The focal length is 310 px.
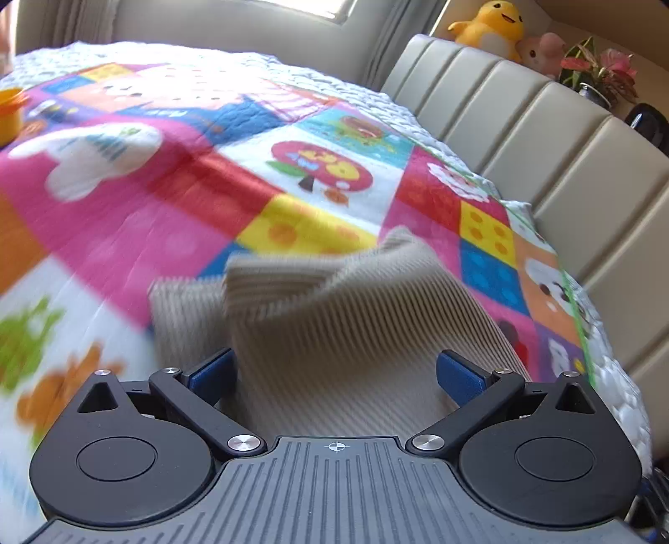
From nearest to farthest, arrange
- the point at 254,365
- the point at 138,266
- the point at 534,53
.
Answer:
the point at 254,365
the point at 138,266
the point at 534,53

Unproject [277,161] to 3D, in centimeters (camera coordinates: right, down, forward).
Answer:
(-6.4, -12.9, 33.2)

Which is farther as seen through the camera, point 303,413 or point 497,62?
point 497,62

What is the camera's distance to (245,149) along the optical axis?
32.3 centimetres

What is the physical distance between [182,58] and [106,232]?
76.6 centimetres

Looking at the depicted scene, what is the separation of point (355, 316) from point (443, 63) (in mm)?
1039

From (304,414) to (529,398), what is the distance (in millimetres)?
91

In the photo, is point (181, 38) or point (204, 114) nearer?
point (204, 114)

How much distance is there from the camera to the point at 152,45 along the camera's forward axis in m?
0.696

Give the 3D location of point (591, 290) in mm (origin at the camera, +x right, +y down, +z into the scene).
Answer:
(456, 26, 414)

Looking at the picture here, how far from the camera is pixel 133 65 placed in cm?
47.4

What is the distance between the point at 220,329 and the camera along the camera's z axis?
13.0 centimetres

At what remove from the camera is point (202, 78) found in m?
0.496

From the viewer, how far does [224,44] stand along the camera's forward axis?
1434 mm

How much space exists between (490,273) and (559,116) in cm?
47.3

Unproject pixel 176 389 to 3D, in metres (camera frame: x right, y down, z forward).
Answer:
(-0.046, 0.033, 0.079)

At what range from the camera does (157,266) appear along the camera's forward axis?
17.5 centimetres

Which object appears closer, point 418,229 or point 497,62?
point 418,229

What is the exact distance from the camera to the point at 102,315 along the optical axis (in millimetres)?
137

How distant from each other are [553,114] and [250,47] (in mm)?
1768

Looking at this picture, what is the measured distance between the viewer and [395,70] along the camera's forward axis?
1.059 m

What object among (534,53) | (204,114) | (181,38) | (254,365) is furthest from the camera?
(181,38)

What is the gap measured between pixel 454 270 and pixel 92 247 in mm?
323
